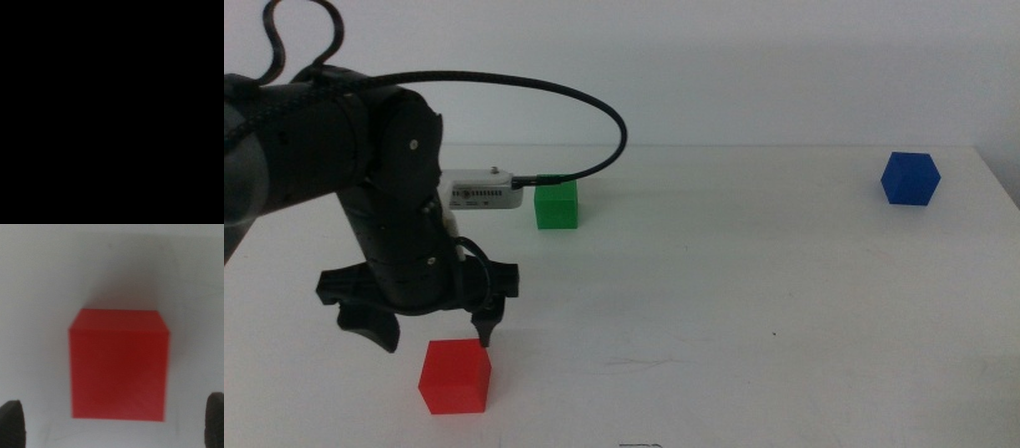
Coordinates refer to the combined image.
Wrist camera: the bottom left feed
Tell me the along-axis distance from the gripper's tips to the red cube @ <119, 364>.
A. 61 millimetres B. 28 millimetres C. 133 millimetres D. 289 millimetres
B. 28 millimetres
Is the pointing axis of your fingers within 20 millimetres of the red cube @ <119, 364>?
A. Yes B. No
A. Yes
